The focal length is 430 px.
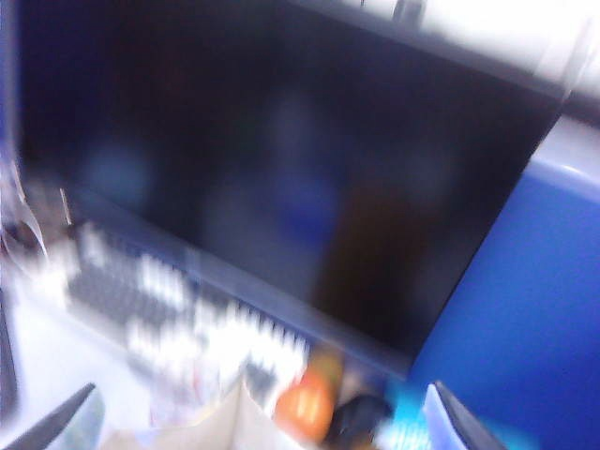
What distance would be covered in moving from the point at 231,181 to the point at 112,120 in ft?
0.57

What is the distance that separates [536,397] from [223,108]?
0.58 m

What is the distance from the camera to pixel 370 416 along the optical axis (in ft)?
1.90

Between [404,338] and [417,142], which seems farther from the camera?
[404,338]

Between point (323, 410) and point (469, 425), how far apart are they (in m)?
0.52

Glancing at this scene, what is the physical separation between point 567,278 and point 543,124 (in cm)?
24.6

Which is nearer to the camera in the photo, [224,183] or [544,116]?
[544,116]

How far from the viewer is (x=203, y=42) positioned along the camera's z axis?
449 millimetres

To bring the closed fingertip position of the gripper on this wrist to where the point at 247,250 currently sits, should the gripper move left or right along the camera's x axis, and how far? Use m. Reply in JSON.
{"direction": "left", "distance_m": 0.066}

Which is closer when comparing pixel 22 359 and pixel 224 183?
pixel 224 183

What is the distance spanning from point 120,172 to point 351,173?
0.32 m

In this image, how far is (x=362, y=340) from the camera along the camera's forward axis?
0.53m

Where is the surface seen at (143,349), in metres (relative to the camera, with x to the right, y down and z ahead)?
(-0.231, 0.180, 0.614)

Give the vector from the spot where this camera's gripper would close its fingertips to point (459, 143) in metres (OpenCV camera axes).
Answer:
(0.153, -0.111, 0.302)

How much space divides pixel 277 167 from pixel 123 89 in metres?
0.21

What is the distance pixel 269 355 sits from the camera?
650 mm

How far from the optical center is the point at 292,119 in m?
0.45

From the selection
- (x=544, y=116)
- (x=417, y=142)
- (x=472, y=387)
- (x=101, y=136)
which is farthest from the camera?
(x=472, y=387)

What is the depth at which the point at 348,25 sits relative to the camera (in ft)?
1.28

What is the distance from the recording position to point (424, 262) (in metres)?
0.46

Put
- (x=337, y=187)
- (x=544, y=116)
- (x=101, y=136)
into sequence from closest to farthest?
(x=544, y=116)
(x=337, y=187)
(x=101, y=136)

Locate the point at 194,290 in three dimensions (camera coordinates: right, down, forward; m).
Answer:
(-0.186, 0.112, 0.716)

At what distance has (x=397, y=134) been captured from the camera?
0.41m

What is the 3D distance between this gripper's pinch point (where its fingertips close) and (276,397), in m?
0.54

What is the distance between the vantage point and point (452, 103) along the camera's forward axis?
38.6cm

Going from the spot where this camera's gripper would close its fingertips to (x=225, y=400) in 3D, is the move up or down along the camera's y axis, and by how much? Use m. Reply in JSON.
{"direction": "down", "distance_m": 0.084}

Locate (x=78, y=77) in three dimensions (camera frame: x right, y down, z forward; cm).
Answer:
(-28.0, -18.0, 52.8)
